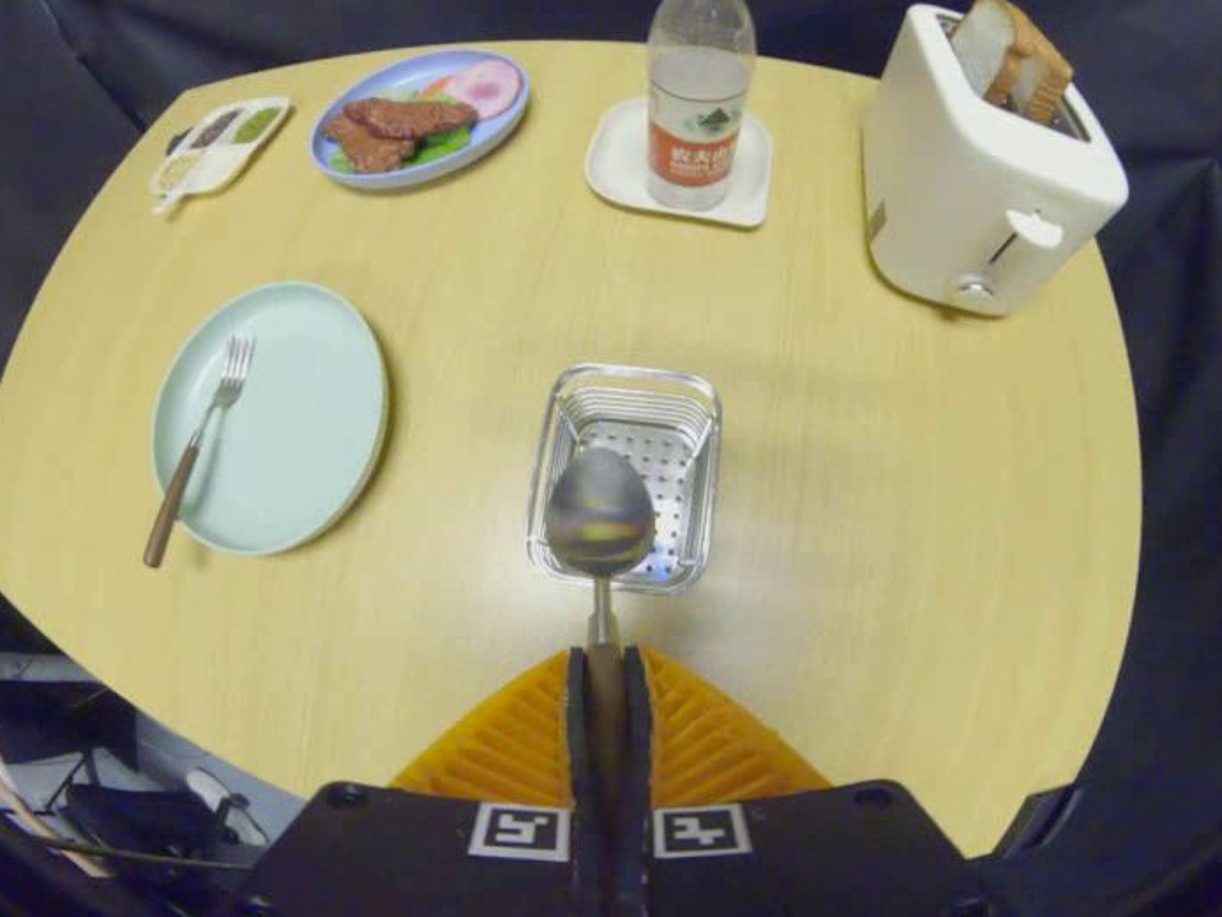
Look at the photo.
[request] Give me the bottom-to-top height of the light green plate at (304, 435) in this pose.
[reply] roughly 0.018m
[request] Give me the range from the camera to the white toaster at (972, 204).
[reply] roughly 0.240m
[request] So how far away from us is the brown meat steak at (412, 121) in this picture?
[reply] roughly 0.394m
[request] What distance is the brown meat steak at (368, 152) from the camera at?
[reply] roughly 0.393m
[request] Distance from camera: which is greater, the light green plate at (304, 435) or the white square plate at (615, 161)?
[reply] the white square plate
